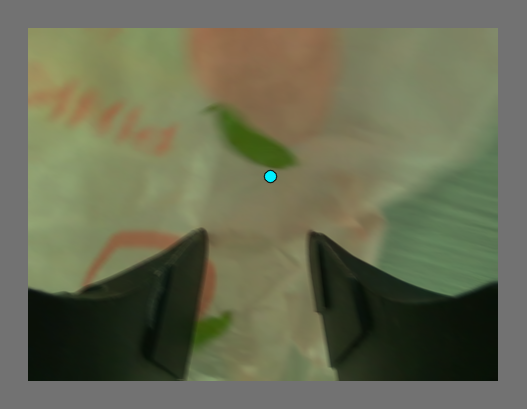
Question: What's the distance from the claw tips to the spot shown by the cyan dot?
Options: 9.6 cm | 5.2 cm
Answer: 9.6 cm

